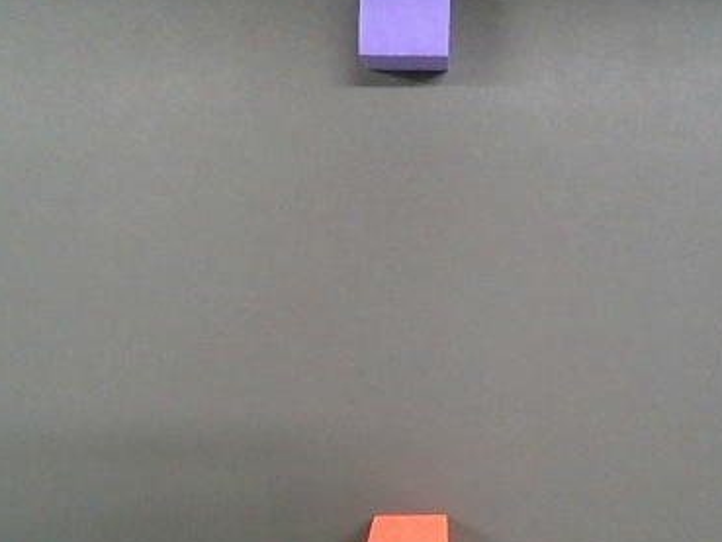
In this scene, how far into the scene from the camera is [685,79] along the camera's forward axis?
1.840ft

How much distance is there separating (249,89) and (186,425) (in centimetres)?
27.5

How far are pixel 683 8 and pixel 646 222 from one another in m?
0.16

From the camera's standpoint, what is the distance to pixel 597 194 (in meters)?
0.57

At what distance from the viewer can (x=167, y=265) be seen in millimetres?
616

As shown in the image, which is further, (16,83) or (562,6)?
(16,83)

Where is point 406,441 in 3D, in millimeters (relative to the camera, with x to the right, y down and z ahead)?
(37, 139, 610)

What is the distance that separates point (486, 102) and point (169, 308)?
0.977 ft

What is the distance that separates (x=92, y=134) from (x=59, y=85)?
45 millimetres

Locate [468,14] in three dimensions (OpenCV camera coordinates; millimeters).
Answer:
(81, -191, 574)

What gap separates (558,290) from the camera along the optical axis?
1.920ft

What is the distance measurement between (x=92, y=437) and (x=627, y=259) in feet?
1.51

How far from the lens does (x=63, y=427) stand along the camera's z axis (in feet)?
2.10

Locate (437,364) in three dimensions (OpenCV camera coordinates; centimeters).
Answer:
(6.2, 7.6, 60.1)

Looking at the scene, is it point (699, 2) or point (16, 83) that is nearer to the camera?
point (699, 2)

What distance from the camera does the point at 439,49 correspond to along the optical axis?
0.54 m

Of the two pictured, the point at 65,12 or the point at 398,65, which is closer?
the point at 398,65

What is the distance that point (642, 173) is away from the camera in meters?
0.57

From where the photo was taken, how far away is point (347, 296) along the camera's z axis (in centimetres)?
60.3

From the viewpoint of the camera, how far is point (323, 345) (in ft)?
2.00

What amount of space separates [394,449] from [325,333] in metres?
0.11
